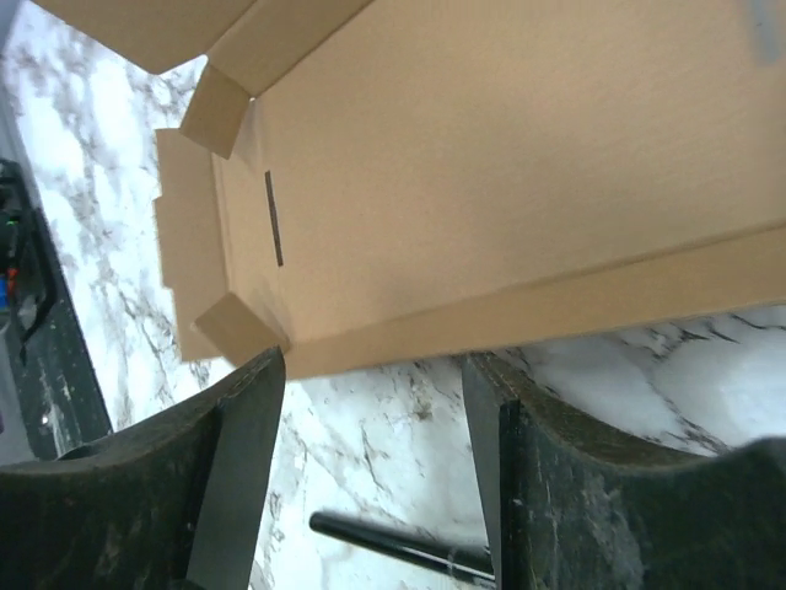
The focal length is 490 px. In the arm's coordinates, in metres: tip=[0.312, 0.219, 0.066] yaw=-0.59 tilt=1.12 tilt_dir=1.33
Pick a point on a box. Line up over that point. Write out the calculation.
Box: at (402, 178)
Spot straight below the gripper: (408, 356)
Gap right in the image: about -0.009 m
Gap up in the image: about 0.070 m
Image right, in the arm's axes = (cos(yaw), sin(yaw)) = (cos(-0.59), sin(-0.59)) = (0.831, -0.556)
Image up, in the arm's axes = (-sin(yaw), cos(yaw)) = (0.556, 0.831)
Move = gap right * image right + gap up * image up = -0.009 * (0.831, -0.556) + 0.070 * (0.556, 0.831) = (0.031, 0.063) m
Goal = tip + move = (0.312, 0.219) + (0.031, 0.063) = (0.343, 0.282) m
Length of the move = sqrt(0.031^2 + 0.063^2) = 0.070 m
Already lined up (within 0.02 m)? 0.070 >= 0.02, so no
